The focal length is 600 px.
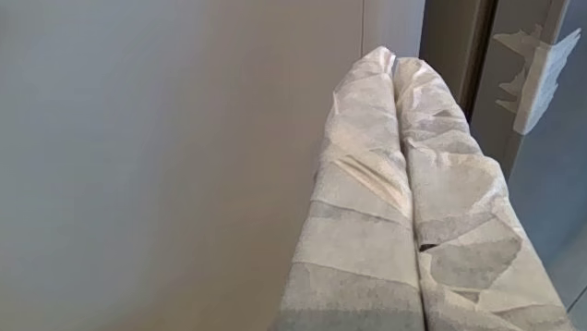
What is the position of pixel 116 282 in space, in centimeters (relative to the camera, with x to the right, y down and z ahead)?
(-9.8, 6.4, 35.2)

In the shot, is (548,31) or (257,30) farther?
(548,31)

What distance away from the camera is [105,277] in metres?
0.343

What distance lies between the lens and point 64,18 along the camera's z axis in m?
0.231

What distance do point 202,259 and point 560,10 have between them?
0.286 metres

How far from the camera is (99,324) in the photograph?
1.193 ft

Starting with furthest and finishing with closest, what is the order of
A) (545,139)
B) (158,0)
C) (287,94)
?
(545,139)
(287,94)
(158,0)

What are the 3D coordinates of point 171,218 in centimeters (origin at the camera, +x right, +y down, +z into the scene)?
(-6.9, 3.0, 35.4)

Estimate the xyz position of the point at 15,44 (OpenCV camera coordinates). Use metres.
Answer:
(-0.101, -0.044, 0.224)

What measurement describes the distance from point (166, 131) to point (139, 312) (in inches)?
5.32

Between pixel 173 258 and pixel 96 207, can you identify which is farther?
pixel 173 258

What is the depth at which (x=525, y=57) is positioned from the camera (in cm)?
42.6

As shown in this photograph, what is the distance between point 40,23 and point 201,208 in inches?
6.62

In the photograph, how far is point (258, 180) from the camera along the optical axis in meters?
0.398

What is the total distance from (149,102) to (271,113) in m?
0.094

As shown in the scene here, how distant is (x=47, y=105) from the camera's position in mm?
250

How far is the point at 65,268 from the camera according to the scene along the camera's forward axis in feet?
1.032

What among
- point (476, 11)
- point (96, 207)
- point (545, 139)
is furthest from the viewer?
point (545, 139)

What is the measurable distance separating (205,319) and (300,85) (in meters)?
0.194

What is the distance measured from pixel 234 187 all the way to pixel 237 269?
89 millimetres

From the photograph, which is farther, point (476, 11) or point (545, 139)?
point (545, 139)

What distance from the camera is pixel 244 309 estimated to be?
49.1cm

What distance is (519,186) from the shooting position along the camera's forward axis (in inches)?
21.96
